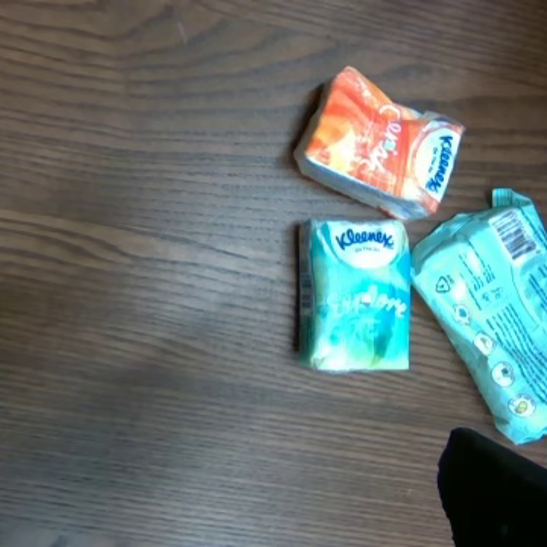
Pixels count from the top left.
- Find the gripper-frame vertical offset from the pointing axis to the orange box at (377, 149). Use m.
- 0.02 meters up
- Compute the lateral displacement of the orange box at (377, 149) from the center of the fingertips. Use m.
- 0.08 meters to the right
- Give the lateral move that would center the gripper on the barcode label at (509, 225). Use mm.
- 158 millimeters to the right
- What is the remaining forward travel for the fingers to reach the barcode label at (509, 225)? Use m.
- 0.17 meters
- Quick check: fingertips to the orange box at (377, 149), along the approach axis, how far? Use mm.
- 172 millimeters
